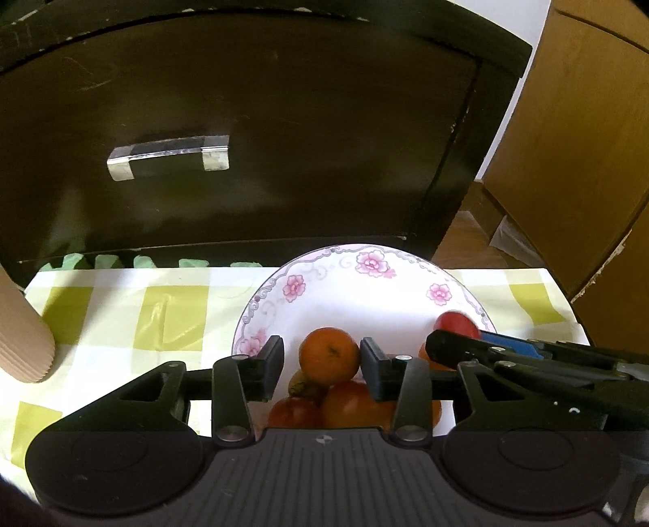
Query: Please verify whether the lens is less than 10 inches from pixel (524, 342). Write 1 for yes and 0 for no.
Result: 1
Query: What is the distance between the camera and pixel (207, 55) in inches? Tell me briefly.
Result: The distance from the camera to pixel (207, 55) is 5.7 inches.
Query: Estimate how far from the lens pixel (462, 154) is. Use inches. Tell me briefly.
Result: The depth of pixel (462, 154) is 9.6 inches.
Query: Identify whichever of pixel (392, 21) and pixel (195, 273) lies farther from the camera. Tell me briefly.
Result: Comparing pixel (392, 21) with pixel (195, 273), the object at greater depth is pixel (195, 273).
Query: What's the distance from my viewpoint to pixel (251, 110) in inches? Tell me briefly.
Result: Pixel (251, 110) appears at a camera distance of 7.2 inches.
